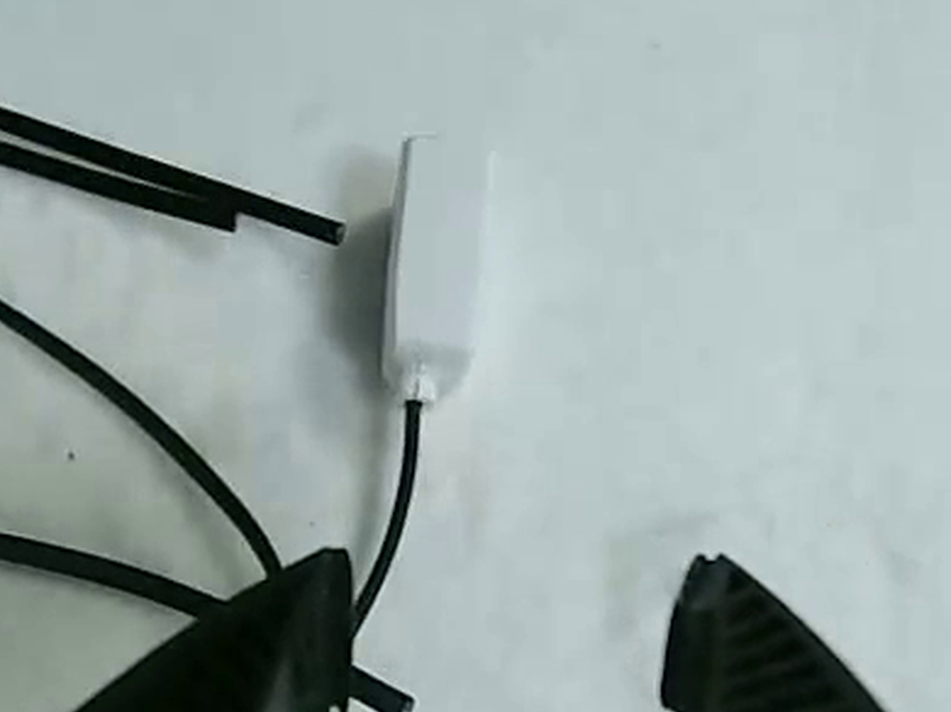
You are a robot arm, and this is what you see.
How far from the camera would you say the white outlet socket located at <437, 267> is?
22.4 centimeters.
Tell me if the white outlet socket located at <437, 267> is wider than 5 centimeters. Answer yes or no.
No.
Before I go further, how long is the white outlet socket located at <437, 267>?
5.6 centimeters.
